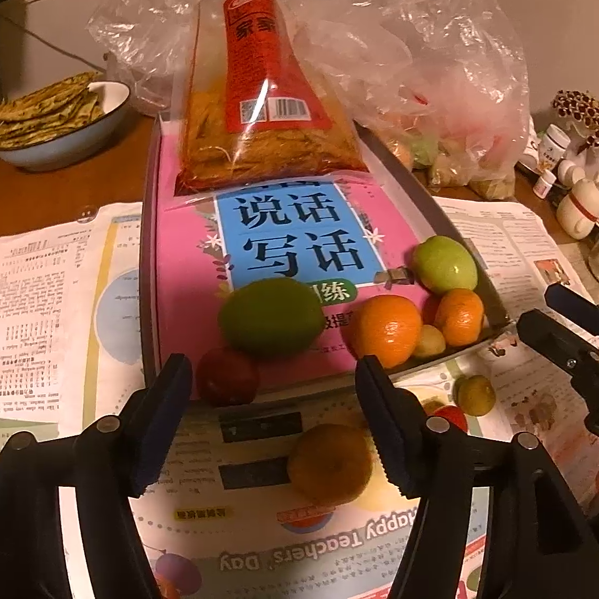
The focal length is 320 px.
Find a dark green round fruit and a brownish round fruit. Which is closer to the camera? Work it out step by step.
Dark green round fruit: pixel (270, 316), depth ≈ 15.4 cm
Brownish round fruit: pixel (329, 463), depth ≈ 12.5 cm
Depths: 12.5 < 15.4
Closer: brownish round fruit
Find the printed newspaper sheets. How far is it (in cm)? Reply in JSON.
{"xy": [21, 316], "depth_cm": 17.7}
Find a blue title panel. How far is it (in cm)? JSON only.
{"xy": [284, 253], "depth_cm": 22.8}
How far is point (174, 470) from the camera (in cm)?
13.9
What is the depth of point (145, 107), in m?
0.352
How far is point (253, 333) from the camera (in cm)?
15.2
